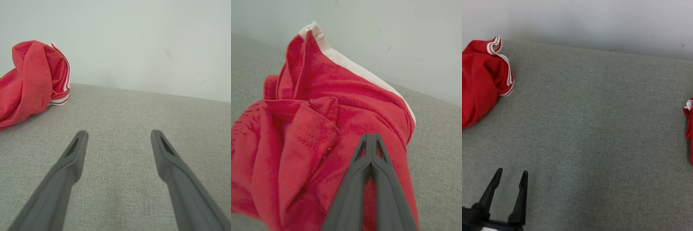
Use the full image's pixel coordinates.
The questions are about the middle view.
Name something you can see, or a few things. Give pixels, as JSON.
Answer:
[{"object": "garment", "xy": [312, 138]}]

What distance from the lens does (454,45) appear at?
1.000 ft

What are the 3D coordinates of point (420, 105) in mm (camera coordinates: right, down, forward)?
(121, -16, 246)

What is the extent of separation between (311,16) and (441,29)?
31.7 cm

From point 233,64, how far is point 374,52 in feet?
0.96

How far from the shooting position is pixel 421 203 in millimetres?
136

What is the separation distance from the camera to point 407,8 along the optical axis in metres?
0.31

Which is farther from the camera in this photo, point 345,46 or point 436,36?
point 345,46

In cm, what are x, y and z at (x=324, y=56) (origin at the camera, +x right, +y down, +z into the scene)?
(-2.1, -5.7, 15.8)

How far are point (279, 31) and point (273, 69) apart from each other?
30.2 centimetres

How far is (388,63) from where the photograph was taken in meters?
0.40

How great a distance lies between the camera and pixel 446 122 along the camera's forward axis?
0.22 meters

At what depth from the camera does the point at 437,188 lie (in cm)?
14.7

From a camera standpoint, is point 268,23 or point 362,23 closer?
point 362,23

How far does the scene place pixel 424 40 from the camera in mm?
328

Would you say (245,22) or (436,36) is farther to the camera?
(245,22)

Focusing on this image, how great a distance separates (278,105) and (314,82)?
3.8 cm

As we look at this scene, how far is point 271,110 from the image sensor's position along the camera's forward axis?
0.14 meters
